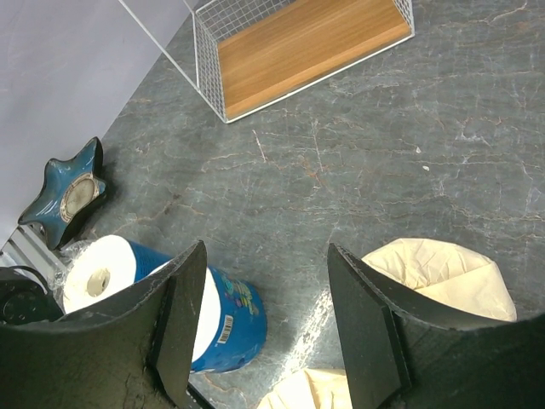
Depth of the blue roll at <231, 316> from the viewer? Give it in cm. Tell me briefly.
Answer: About 31.4 cm.
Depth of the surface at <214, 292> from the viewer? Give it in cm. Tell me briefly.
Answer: About 30.9 cm.
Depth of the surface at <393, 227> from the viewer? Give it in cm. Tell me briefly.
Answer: About 36.5 cm.
